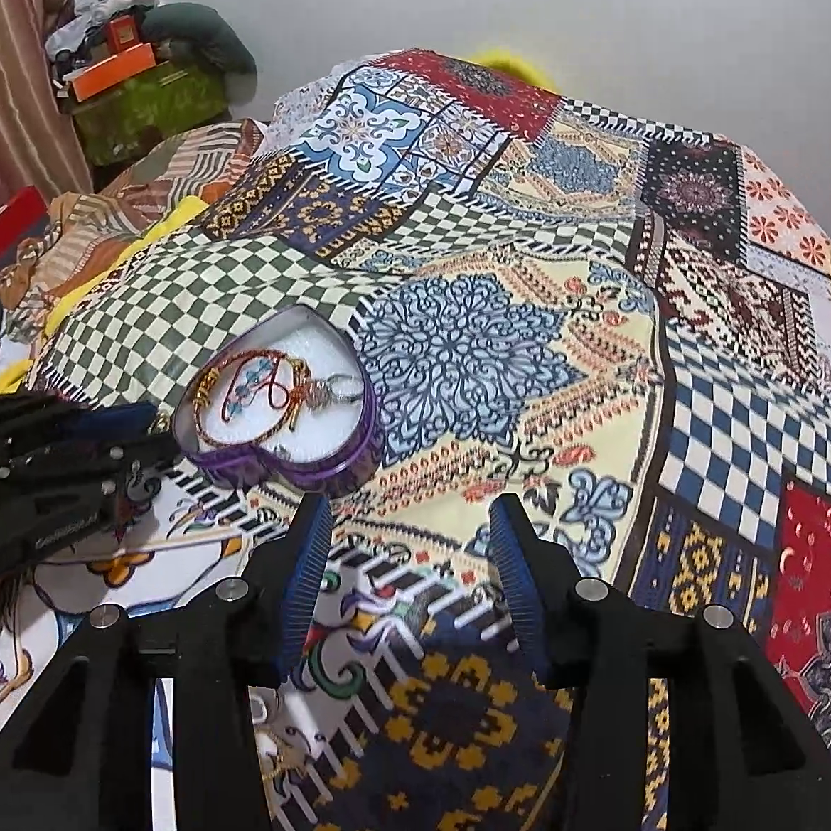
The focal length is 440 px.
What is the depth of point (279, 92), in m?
1.250
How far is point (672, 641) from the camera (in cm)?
6.3
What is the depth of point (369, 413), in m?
0.184
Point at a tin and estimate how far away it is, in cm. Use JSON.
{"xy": [292, 472], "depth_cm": 17.7}
